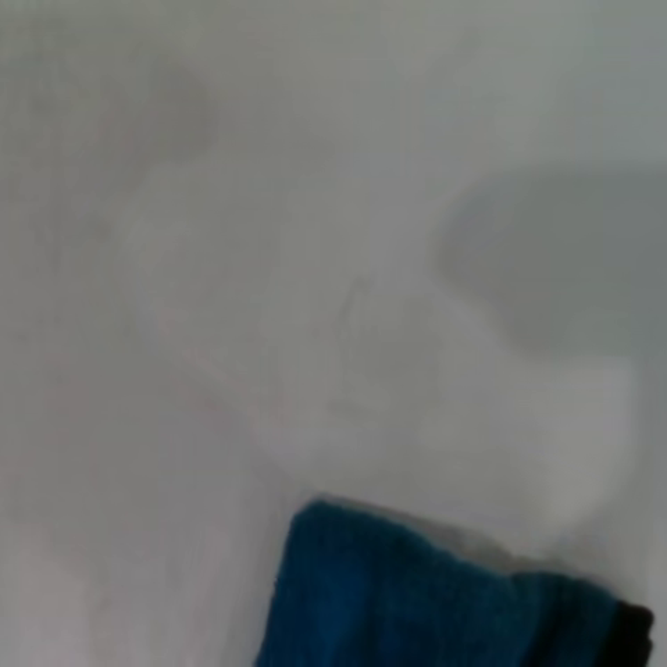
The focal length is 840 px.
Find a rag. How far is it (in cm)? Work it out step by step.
Pixel: (430, 606)
Endpoints: (275, 582), (592, 582)
Size in the image = 592 - 275 = 317 px
Real size ≈ 7.9 cm
Distance from the camera = focal length * real size / size in the image = 840 * 7.9 / 317 = 20.9 cm
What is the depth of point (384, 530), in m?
0.215
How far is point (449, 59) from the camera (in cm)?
25.1
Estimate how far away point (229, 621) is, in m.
0.218
